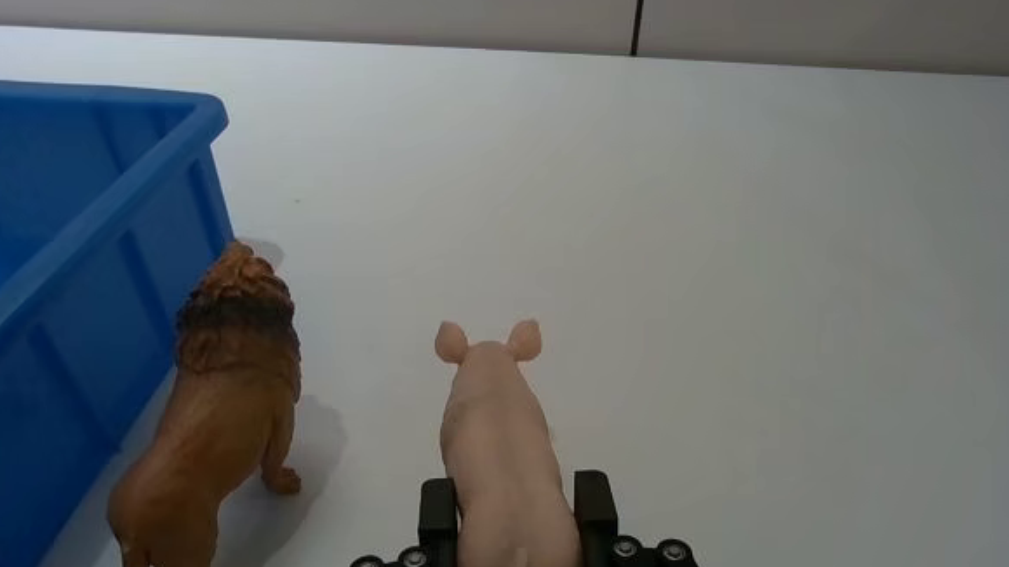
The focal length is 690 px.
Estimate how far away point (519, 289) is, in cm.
29.4
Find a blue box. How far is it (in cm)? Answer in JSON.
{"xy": [65, 237], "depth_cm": 19.4}
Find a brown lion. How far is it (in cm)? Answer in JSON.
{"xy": [221, 413], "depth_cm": 17.4}
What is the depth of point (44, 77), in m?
0.453
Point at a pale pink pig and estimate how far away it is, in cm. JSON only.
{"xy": [503, 463], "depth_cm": 16.6}
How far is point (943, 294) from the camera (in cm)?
29.2
